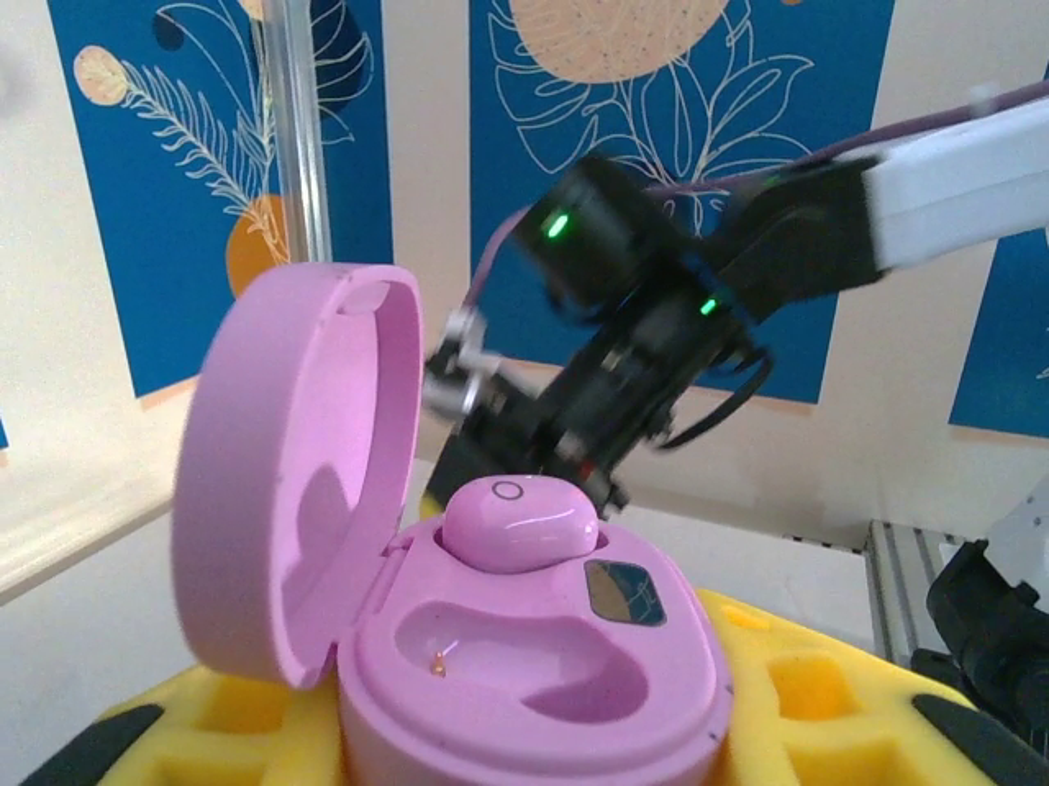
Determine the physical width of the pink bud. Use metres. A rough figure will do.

0.02 m wide.

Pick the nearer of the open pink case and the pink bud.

I'd say the open pink case.

